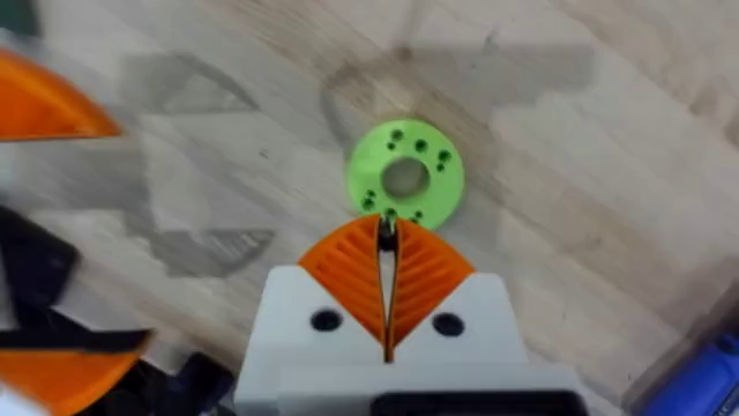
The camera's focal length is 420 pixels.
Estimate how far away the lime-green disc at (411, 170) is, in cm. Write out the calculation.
Physical span: about 8.8 cm
Endpoints: (351, 157), (463, 183)
Apparent span = sqrt((463 - 351)^2 + (183 - 157)^2) = 115 px
Distance from the camera = focal length * physical span / apparent span = 420 * 8.8 / 115 = 32.1 cm
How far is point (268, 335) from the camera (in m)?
0.112
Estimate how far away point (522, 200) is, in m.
0.342
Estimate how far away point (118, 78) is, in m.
0.325
